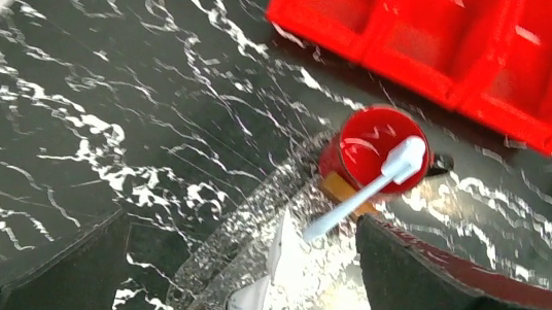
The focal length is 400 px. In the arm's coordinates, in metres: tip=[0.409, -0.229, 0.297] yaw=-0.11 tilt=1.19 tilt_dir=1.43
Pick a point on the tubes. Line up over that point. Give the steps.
Tubes: at (263, 281)
Where the gripper would land: (225, 267)
Offset right in the picture ≈ 0.022 m
Offset up in the picture ≈ -0.016 m
Picture right, in the arm's axes = (cos(yaw), sin(yaw)) = (cos(-0.11), sin(-0.11)) = (0.994, -0.110)
Picture up, in the arm's axes = (-sin(yaw), cos(yaw)) = (0.110, 0.994)
Move = offset right · picture right + offset up · picture up = 0.022 · (0.994, -0.110) + (-0.016) · (0.110, 0.994) = (0.020, -0.018) m
Goal = tip + move = (0.409, -0.229) + (0.020, -0.018) = (0.429, -0.247) m
Distance to move = √(0.020² + (-0.018)²) = 0.027 m
Lined up before the move (within 0.02 m)? 0.027 ≥ 0.02, so no
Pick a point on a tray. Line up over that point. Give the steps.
Tray: at (223, 248)
Where the gripper would land: (225, 267)
Offset right in the picture ≈ 0.000 m
Offset up in the picture ≈ 0.025 m
Picture right, in the arm's axes = (cos(yaw), sin(yaw)) = (cos(-0.11), sin(-0.11)) = (0.994, -0.110)
Picture up, in the arm's axes = (-sin(yaw), cos(yaw)) = (0.110, 0.994)
Move = offset right · picture right + offset up · picture up = 0.000 · (0.994, -0.110) + 0.025 · (0.110, 0.994) = (0.003, 0.025) m
Goal = tip + move = (0.409, -0.229) + (0.003, 0.025) = (0.412, -0.204) m
Distance to move = √(0.003² + 0.025²) = 0.025 m
Lined up before the move (within 0.02 m)? 0.025 ≥ 0.02, so no
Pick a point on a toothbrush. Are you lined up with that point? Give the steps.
Toothbrush: at (359, 195)
Where the gripper would land: (225, 267)
Offset right in the picture ≈ 0.102 m
Offset up in the picture ≈ 0.052 m
Picture right, in the arm's axes = (cos(yaw), sin(yaw)) = (cos(-0.11), sin(-0.11)) = (0.994, -0.110)
Picture up, in the arm's axes = (-sin(yaw), cos(yaw)) = (0.110, 0.994)
Move = offset right · picture right + offset up · picture up = 0.102 · (0.994, -0.110) + 0.052 · (0.110, 0.994) = (0.107, 0.040) m
Goal = tip + move = (0.409, -0.229) + (0.107, 0.040) = (0.516, -0.189) m
Distance to move = √(0.107² + 0.040²) = 0.114 m
Lined up (within 0.02 m)? 0.114 ≥ 0.02, so no
